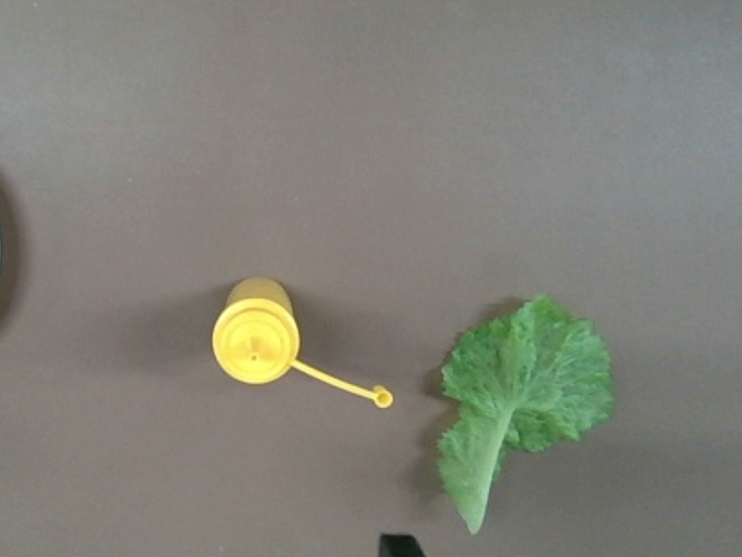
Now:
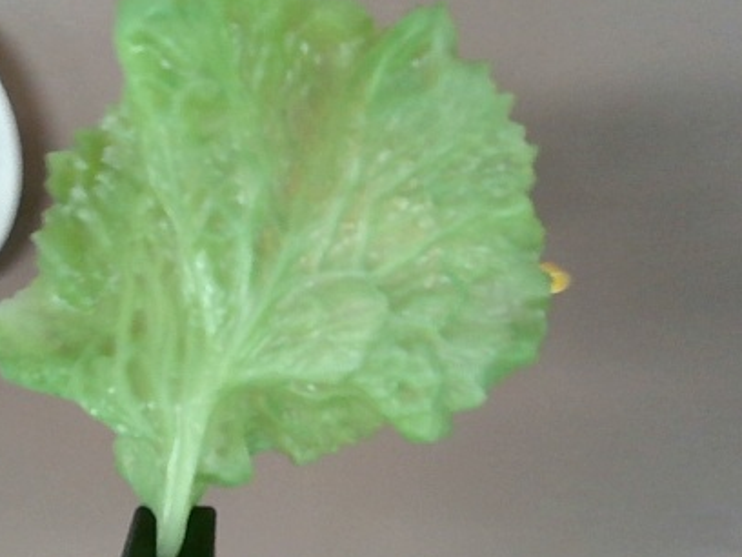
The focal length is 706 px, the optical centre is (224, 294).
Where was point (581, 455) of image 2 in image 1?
out of view
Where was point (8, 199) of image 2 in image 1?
out of view
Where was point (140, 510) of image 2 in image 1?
on the gripper
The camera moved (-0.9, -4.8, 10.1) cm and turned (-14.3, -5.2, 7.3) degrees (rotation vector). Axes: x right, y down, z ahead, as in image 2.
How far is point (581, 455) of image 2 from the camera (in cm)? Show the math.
In image 1: out of view, so can't triangulate
Estimated depth ≈ 46.0 cm
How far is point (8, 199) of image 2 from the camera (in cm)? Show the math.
In image 1: out of view, so can't triangulate
Estimated depth ≈ 41.5 cm
